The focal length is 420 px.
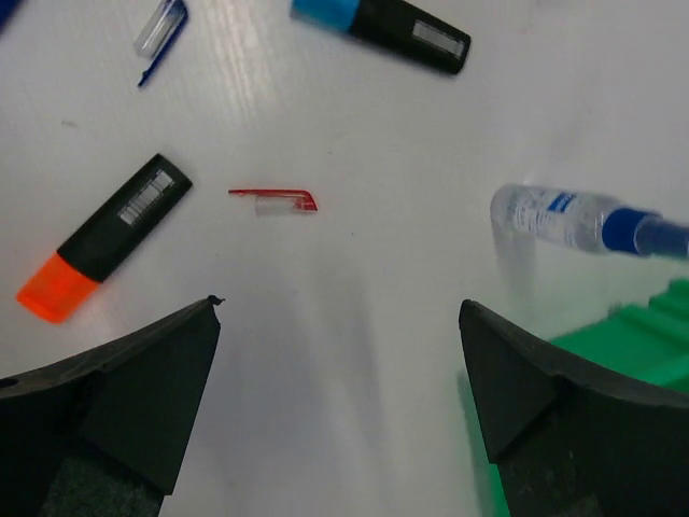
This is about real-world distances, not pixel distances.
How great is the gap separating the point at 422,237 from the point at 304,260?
3.12 inches

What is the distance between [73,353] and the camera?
9.42 inches

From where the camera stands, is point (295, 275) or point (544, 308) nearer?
point (295, 275)

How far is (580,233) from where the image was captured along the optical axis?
215 mm

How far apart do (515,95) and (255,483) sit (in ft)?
1.030

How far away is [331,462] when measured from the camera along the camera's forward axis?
30.3cm

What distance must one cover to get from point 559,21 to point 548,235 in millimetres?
143

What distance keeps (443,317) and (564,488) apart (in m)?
0.224

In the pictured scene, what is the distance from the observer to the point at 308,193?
249 millimetres

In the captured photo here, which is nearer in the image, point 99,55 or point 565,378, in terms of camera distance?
point 565,378

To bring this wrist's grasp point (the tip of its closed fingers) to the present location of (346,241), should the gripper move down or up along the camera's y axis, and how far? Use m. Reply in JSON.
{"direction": "up", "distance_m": 0.028}

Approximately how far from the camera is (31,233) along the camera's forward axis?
0.719ft

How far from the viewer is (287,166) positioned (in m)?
0.245

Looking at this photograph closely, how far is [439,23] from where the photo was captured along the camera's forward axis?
0.774 feet

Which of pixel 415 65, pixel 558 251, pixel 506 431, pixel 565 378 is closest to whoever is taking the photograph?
pixel 565 378

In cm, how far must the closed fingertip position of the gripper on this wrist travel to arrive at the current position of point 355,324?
13.5

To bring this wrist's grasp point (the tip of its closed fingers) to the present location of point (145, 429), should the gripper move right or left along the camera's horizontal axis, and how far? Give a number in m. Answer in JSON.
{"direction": "left", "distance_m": 0.043}

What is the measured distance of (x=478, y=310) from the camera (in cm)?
12.9

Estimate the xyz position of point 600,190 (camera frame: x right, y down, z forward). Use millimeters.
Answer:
(181, -48, 308)

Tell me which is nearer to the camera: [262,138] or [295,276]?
[262,138]

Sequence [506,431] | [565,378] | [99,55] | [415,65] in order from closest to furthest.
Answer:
1. [565,378]
2. [506,431]
3. [99,55]
4. [415,65]

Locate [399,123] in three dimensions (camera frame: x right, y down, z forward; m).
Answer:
(0.028, -0.080, 0.256)

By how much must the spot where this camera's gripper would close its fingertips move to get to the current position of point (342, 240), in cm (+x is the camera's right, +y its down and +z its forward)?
(-0.1, -2.8, 11.6)

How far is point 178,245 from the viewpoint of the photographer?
240 millimetres

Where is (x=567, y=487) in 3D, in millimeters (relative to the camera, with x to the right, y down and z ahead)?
(38, 41, 74)
